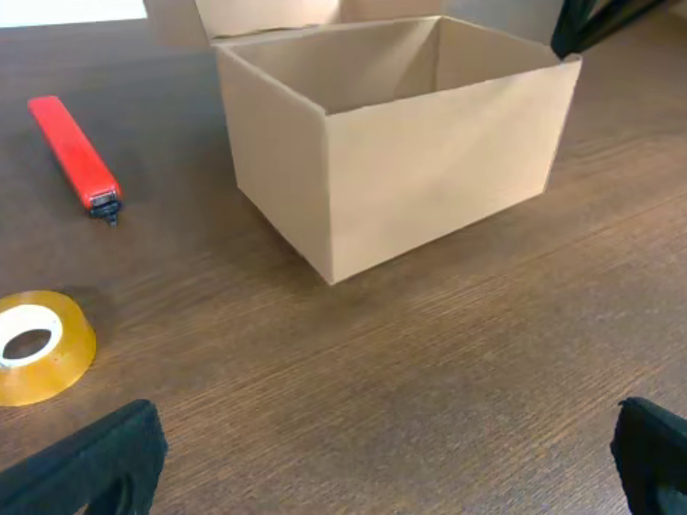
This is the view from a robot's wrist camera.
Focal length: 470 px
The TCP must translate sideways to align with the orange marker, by 20.3 centimetres to the left.
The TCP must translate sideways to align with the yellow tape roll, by 19.0 centimetres to the left.
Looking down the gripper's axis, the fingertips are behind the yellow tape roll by 12.0 centimetres.
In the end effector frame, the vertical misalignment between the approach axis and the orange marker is 0.4 centimetres up.
